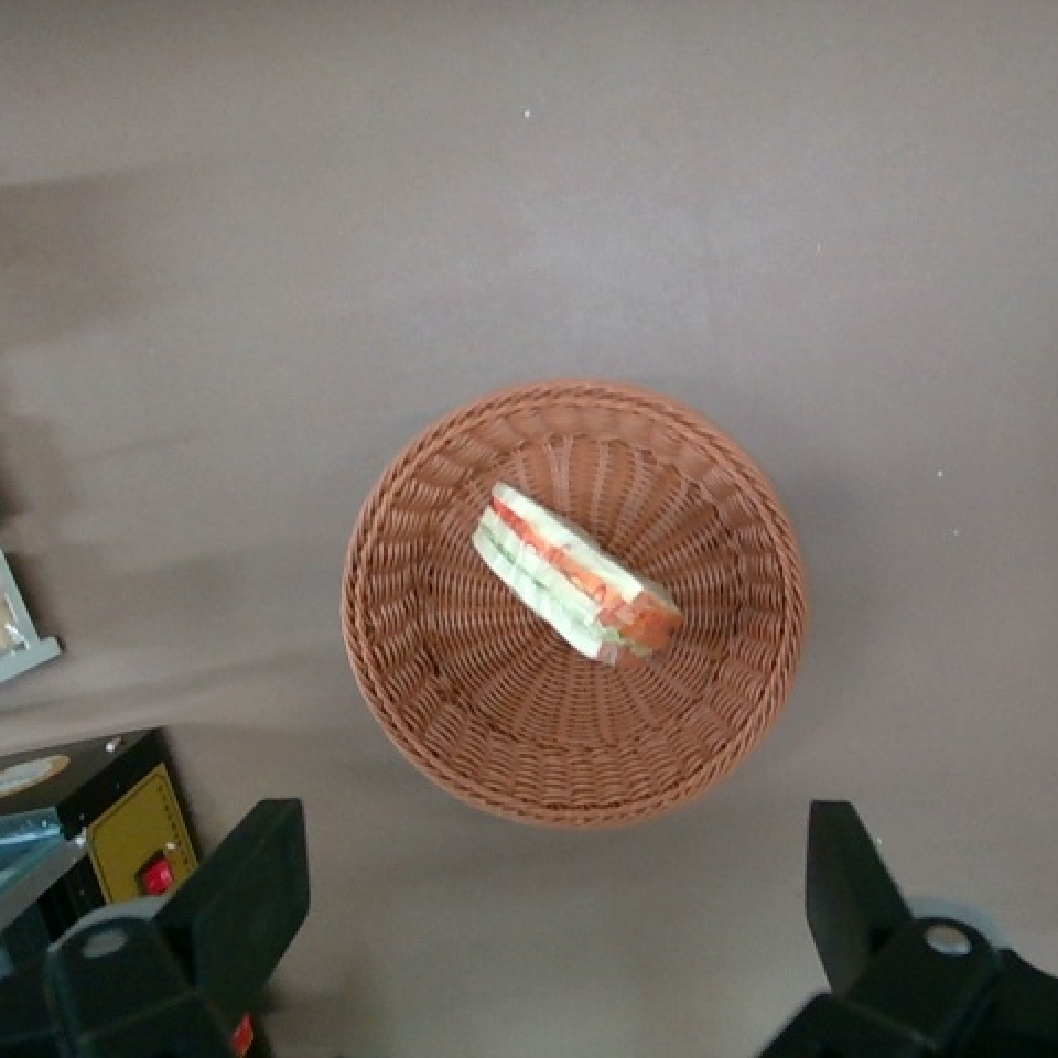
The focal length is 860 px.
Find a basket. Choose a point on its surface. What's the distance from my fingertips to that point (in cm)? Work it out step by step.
Where the fingertips would meet: pixel (564, 814), depth ≈ 16.3 cm
Basket: pixel (536, 732), depth ≈ 59.8 cm
Forward = object depth − fingertip depth = 59.8 − 16.3 = 43.5 cm
Right of the fingertips ≈ -5.1 cm
Down from the fingertips ≈ 8.2 cm
Straight-line distance = √(forward² + right² + down²) = √(43.5² + (-5.1)² + 8.2²) = 44.6 cm
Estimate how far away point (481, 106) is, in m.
0.532
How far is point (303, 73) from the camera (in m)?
0.527
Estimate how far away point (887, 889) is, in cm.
11.7
